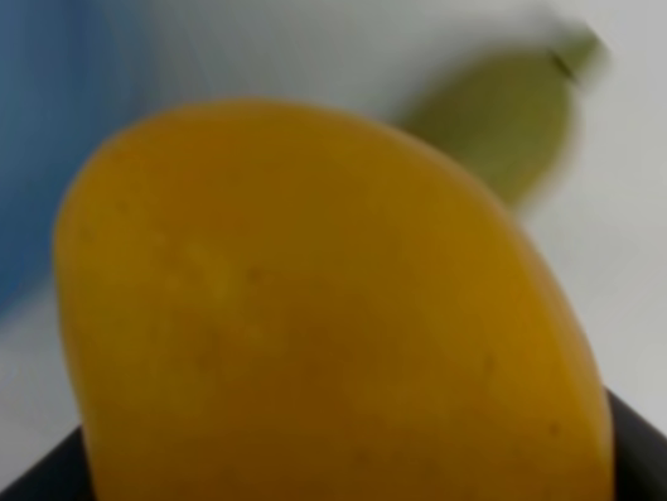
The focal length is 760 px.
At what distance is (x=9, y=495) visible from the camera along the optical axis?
90mm

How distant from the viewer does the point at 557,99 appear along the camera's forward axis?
232mm

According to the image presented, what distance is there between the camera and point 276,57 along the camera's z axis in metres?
0.272

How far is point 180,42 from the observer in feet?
0.907

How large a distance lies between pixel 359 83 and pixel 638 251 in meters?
0.111

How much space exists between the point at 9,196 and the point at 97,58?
0.063 meters

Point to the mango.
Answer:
(332,335)

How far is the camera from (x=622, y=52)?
25.4cm

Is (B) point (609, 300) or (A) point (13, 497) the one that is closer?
(A) point (13, 497)

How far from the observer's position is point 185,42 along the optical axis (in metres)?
0.276

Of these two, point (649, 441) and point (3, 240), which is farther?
point (3, 240)

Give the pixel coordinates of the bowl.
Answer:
[3, 119]

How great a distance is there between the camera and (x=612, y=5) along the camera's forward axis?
0.253 metres

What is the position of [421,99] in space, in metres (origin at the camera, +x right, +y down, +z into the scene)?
(0.027, -0.046, 0.232)

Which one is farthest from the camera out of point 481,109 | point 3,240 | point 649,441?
point 3,240

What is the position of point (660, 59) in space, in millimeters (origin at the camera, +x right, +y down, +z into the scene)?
(108, -63, 252)

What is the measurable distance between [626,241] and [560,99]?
5.8 centimetres

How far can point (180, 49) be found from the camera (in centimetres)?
27.6
